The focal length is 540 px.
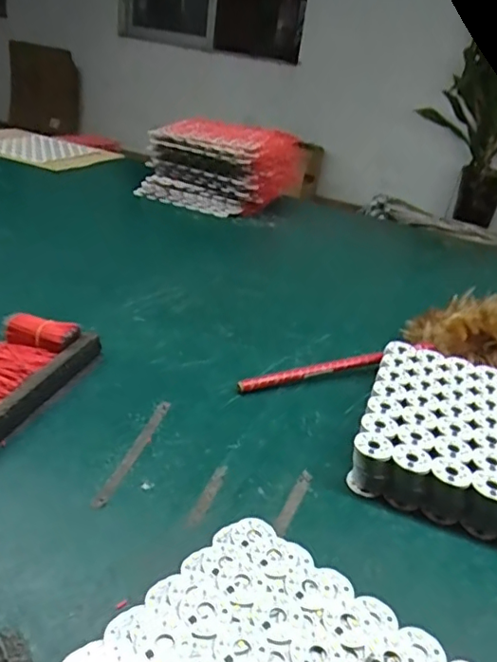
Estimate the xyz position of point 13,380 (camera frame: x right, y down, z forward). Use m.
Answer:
(-0.213, 0.045, 0.490)

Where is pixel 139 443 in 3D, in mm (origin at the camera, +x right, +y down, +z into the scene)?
(-93, 96, 458)

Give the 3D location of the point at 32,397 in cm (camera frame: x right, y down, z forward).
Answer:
(-19.2, 5.9, 47.8)

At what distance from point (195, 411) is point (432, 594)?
25.0 centimetres

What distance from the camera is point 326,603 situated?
333 millimetres

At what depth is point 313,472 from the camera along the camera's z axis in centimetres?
45.4

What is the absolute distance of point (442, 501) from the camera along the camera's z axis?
42.1 centimetres

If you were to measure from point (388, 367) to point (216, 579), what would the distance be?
0.968 feet

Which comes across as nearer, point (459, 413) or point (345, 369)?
point (459, 413)

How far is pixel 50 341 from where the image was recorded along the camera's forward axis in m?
0.545

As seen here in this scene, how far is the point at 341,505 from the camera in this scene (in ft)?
1.402

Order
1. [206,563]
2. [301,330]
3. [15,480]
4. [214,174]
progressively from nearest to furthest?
[206,563], [15,480], [301,330], [214,174]

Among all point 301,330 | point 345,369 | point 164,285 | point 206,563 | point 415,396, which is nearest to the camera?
point 206,563

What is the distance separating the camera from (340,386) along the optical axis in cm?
57.6

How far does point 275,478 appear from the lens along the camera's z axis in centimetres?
44.1

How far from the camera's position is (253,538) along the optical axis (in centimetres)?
37.2

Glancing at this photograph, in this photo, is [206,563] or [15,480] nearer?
[206,563]

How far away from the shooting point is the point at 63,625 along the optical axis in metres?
0.310

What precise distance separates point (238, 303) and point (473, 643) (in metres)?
0.490

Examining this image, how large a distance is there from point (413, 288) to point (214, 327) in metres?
0.376

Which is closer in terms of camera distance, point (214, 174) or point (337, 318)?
point (337, 318)

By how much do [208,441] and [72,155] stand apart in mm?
1141

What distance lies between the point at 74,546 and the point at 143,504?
59mm
